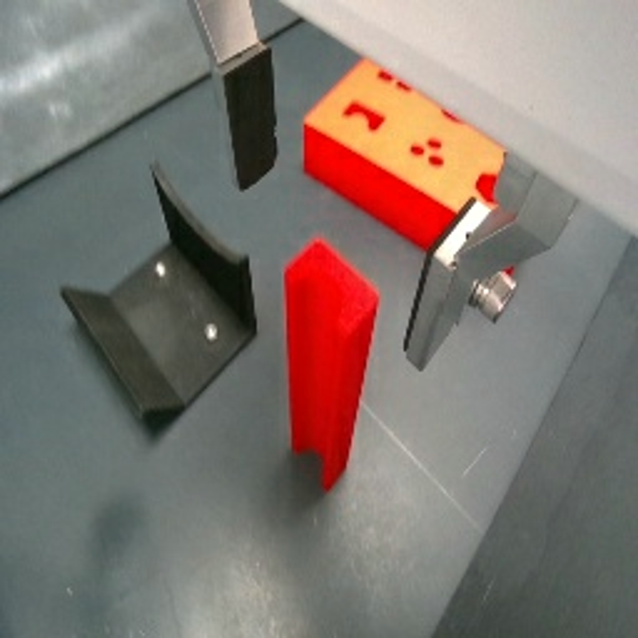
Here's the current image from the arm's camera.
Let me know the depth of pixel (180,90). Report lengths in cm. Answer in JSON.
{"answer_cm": 50.8}
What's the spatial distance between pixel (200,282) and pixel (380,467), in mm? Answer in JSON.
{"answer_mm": 198}
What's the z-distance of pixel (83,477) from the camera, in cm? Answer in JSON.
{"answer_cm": 28.2}
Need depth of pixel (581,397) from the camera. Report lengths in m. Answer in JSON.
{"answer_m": 0.292}
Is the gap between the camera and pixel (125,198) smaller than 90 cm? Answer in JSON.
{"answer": true}
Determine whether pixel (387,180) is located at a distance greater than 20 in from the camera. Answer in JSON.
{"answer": false}
